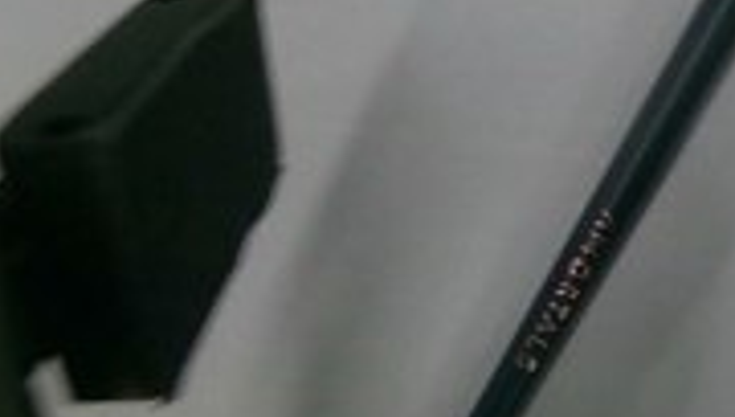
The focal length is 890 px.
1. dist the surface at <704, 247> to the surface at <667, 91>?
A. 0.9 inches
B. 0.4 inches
A
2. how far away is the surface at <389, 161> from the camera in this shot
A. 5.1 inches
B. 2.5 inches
A
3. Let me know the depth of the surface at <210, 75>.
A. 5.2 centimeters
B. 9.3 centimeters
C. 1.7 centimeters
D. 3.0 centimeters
B
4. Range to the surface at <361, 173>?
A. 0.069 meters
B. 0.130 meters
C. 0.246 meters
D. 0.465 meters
B
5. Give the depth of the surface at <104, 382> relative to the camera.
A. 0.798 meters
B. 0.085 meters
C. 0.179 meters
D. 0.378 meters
B
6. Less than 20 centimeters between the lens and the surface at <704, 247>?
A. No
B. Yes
B
